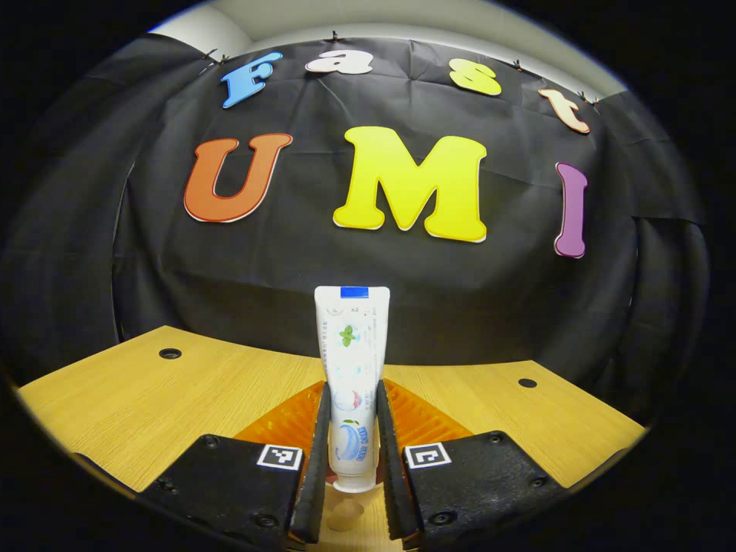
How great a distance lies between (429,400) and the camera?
0.366m

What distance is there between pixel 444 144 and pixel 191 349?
2.592ft

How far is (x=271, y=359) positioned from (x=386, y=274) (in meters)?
0.316

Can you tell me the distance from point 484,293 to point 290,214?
47.4 cm

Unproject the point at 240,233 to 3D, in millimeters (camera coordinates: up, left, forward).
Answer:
(112, 288, 496)

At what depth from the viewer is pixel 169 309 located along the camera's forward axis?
1.586 ft

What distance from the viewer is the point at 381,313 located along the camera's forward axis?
13.4 cm

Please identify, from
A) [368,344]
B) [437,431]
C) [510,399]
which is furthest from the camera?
[510,399]

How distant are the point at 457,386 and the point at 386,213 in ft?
1.417

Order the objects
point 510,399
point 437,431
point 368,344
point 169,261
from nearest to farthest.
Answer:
point 437,431 < point 368,344 < point 510,399 < point 169,261

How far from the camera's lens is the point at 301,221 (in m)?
0.504

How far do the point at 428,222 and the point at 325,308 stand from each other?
42.8 centimetres

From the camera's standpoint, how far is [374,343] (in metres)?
0.130

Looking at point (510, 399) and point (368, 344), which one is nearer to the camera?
point (368, 344)

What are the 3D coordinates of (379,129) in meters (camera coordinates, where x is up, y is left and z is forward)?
(0.409, -0.033, 0.505)

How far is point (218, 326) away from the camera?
500 millimetres

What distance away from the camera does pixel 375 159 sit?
50.5cm

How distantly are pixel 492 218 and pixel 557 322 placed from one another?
15.24 inches

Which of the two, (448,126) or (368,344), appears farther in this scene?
(448,126)

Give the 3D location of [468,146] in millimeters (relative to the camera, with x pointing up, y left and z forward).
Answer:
(372, -259, 501)

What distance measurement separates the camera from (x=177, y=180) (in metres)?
0.467

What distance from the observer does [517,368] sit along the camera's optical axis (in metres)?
0.502
